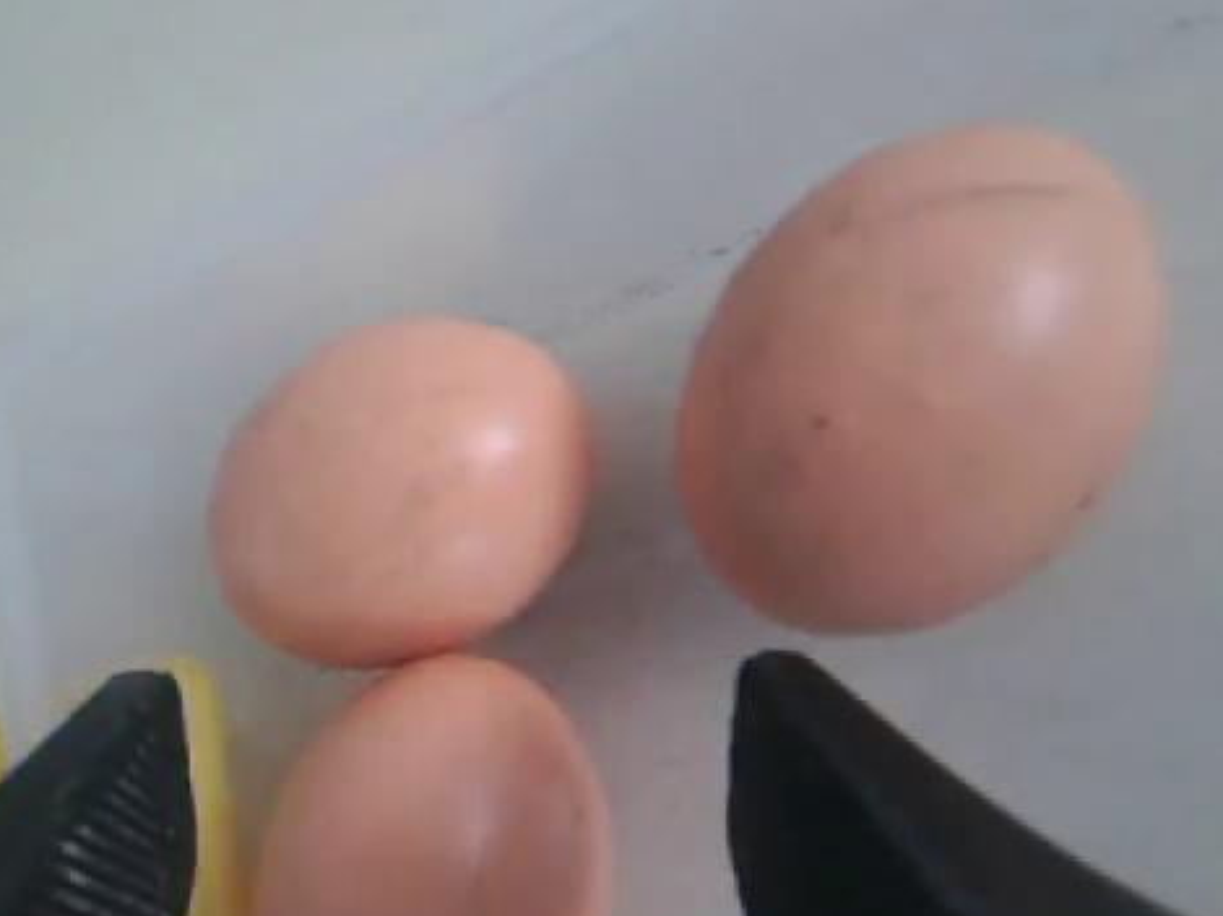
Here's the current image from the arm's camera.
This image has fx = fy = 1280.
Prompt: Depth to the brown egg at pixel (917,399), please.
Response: 11.8 cm

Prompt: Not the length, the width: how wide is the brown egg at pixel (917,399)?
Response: 5.4 cm

